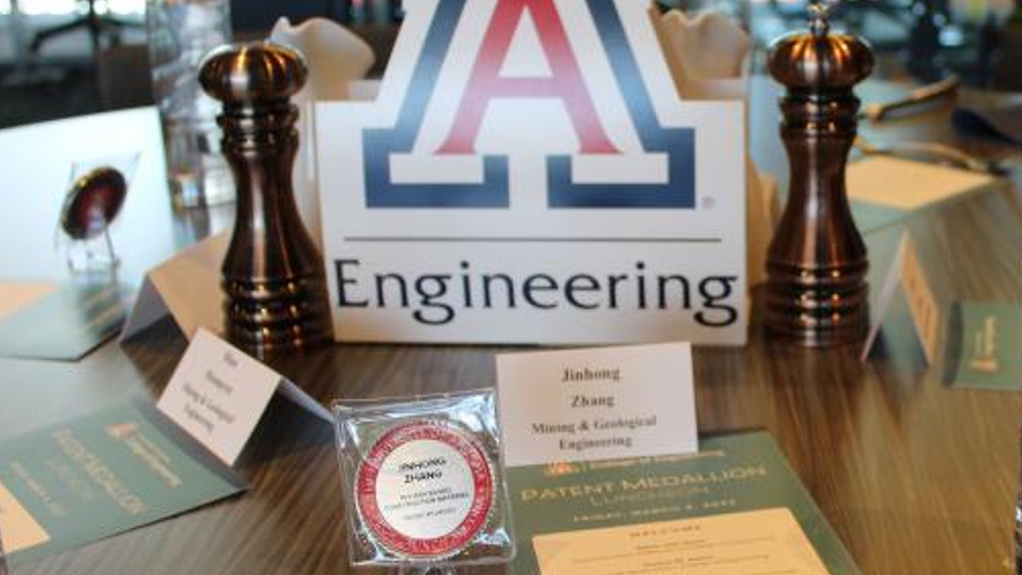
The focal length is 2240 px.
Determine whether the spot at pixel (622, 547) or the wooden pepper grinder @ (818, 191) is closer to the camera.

the spot at pixel (622, 547)

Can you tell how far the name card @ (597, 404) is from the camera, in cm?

103.3cm

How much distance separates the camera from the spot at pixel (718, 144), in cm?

115.7cm

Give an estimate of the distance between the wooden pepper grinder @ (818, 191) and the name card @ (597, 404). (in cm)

20.1cm

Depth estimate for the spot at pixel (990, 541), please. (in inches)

37.1in

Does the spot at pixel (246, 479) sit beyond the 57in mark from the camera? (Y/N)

N

